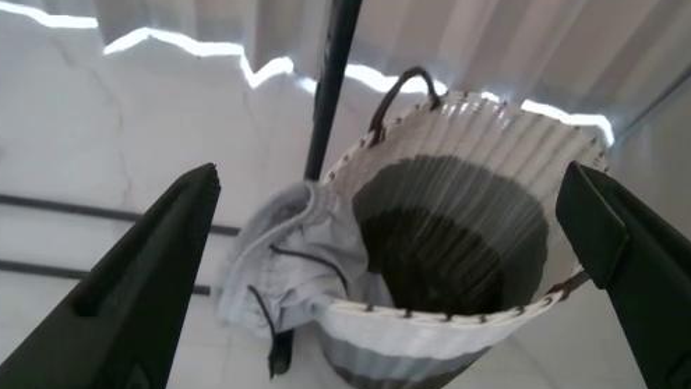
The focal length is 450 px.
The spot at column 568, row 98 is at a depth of 4.6 ft.
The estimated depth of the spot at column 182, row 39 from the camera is 4.2 ft.
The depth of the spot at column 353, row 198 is 2.4 ft.
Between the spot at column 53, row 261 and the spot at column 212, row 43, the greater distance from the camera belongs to the spot at column 212, row 43.
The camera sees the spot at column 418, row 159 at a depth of 2.6 ft.
